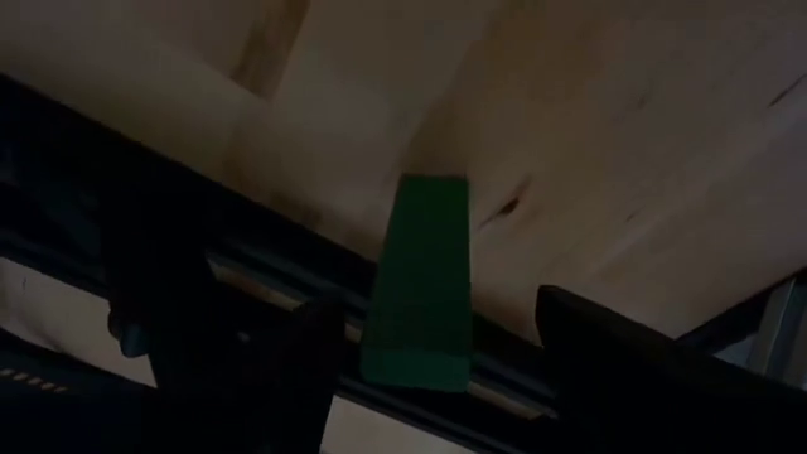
Distance between end-effector fingertips and the green block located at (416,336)? Answer in a sentence. The gap is 0.9 in.
